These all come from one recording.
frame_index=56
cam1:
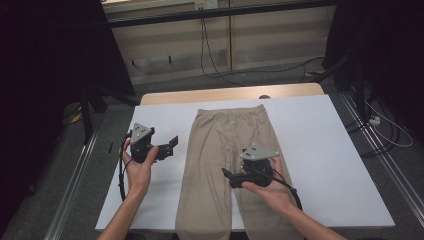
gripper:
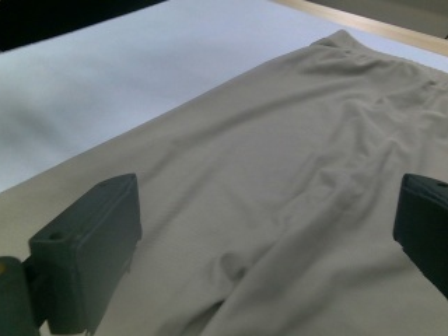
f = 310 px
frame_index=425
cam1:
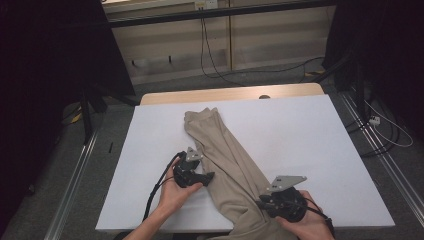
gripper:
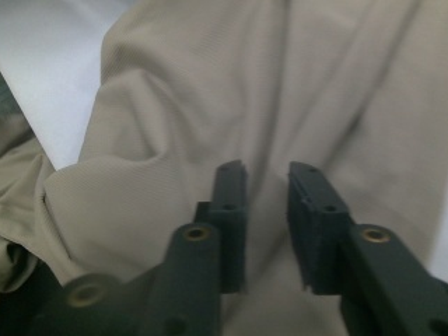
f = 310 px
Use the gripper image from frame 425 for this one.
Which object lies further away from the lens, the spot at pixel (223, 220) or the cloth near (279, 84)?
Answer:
cloth near (279, 84)
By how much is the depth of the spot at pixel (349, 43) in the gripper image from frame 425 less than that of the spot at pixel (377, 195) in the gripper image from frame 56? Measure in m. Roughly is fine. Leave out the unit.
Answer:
0.04
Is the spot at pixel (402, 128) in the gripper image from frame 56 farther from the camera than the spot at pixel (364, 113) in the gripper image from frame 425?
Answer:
Yes
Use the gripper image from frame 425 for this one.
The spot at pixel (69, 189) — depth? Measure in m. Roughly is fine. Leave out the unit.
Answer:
0.12
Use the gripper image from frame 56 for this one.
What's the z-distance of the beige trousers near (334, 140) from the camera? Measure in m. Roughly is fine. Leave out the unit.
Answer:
0.23
